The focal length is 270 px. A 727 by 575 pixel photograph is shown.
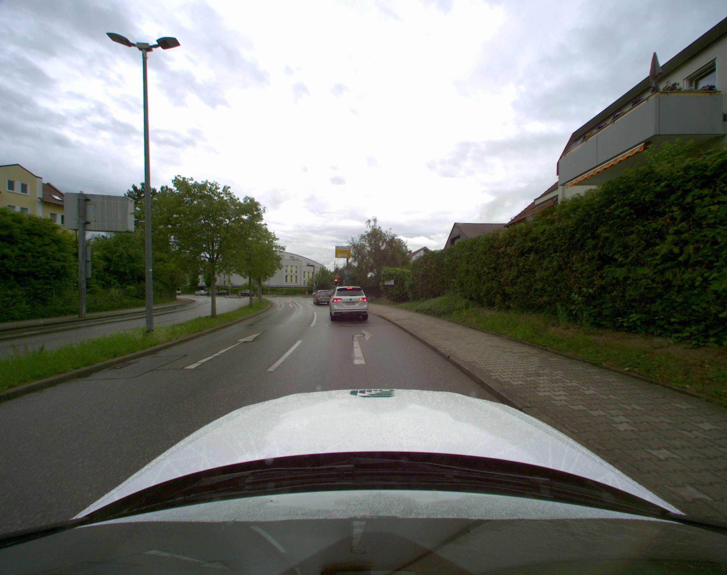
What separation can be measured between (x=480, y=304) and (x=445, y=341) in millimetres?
4759

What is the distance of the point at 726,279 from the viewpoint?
3584 mm

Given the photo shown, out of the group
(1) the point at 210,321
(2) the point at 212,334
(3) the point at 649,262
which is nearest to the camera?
(3) the point at 649,262

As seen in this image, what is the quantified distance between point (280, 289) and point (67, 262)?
5420 cm

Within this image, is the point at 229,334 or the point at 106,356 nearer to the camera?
the point at 106,356

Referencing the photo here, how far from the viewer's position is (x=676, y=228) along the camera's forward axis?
3983mm

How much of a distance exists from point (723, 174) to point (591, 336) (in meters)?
3.08

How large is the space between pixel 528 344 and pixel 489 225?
34.7m

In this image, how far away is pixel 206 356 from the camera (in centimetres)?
641

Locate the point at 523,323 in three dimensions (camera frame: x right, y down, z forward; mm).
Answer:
(4071, 981, 7132)

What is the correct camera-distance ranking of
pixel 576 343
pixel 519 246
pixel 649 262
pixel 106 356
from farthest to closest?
pixel 519 246 > pixel 106 356 > pixel 576 343 > pixel 649 262

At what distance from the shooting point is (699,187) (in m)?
3.87

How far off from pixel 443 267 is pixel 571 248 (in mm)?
9376

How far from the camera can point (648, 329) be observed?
4700 mm

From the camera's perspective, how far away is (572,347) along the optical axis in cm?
530

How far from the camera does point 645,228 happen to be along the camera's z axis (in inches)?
179

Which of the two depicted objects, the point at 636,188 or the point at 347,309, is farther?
the point at 347,309

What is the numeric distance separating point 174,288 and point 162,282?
5.08 meters

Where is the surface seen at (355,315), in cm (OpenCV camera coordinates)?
(-60, 131, 1232)

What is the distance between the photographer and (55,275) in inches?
621

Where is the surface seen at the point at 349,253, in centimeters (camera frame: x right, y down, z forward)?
(-255, -420, 3554)

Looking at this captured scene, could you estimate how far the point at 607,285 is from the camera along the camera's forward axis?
5.18m

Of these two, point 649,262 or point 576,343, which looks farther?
point 576,343
